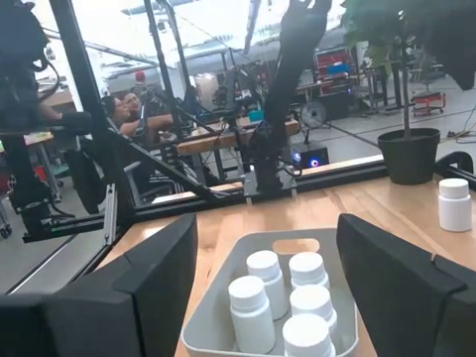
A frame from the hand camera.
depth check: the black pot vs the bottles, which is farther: black pot
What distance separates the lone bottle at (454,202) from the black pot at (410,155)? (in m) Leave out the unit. 0.212
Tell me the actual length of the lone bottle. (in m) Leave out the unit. 0.077
